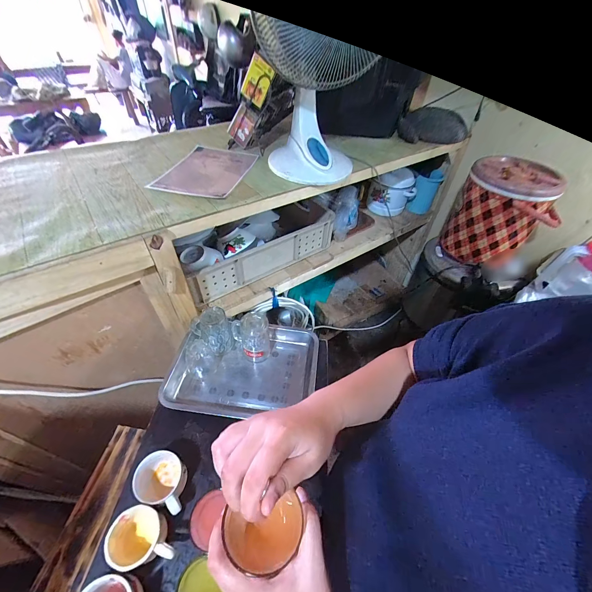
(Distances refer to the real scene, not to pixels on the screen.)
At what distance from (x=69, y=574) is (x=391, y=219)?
1489 millimetres

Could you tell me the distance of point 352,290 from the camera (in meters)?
1.65

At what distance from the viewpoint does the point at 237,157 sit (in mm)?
848

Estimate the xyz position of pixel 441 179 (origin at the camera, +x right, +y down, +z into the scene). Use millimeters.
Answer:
(657, -527, 1263)

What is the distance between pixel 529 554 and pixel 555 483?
4.2 cm

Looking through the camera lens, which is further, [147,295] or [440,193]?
[440,193]

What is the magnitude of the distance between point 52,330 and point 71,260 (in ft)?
0.67

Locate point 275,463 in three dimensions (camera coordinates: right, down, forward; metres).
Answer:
(-0.016, 0.129, 0.215)

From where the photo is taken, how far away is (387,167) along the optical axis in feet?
3.20

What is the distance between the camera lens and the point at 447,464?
225 millimetres

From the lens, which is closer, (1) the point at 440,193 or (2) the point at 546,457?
(2) the point at 546,457

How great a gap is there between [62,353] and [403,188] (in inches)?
53.02

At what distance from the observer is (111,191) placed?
687 millimetres

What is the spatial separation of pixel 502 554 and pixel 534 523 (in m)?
0.03

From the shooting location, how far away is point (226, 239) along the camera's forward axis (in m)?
0.92

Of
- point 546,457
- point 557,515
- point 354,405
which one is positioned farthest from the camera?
point 354,405

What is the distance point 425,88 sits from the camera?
1.22 metres

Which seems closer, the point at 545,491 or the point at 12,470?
the point at 545,491

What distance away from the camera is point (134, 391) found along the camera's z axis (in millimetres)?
861

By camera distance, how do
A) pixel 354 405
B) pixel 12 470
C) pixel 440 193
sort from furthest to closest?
pixel 440 193
pixel 12 470
pixel 354 405

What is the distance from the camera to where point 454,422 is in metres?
0.24

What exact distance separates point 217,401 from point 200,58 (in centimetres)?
266.8

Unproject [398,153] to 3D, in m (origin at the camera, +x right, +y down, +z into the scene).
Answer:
(0.362, -0.505, 0.988)
